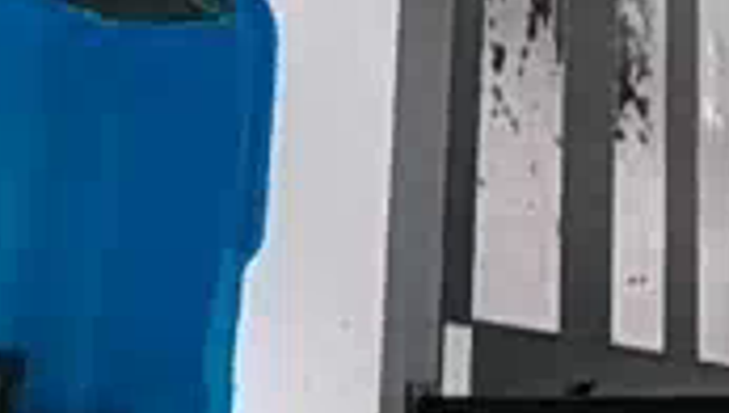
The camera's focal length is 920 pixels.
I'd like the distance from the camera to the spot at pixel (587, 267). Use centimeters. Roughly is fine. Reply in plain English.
The spot at pixel (587, 267) sits 246 centimeters from the camera.
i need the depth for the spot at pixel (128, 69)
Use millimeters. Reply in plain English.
The spot at pixel (128, 69) sits 440 millimeters from the camera.
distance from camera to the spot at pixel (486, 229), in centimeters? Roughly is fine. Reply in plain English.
From where the picture was taken, the spot at pixel (486, 229) is about 209 centimeters away.
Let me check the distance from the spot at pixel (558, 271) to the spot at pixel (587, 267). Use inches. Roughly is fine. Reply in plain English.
A straight line from the spot at pixel (558, 271) to the spot at pixel (587, 267) would be 7 inches long.
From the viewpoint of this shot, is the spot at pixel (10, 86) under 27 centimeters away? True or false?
false
